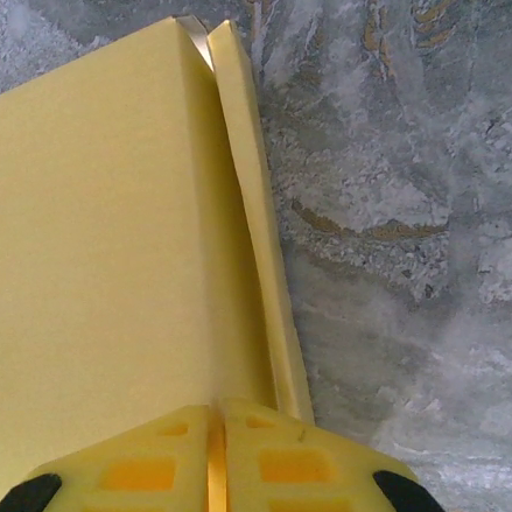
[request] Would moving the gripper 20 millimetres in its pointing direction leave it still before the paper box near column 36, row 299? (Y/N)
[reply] Y.
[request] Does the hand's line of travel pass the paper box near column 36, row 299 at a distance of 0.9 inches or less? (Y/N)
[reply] N.
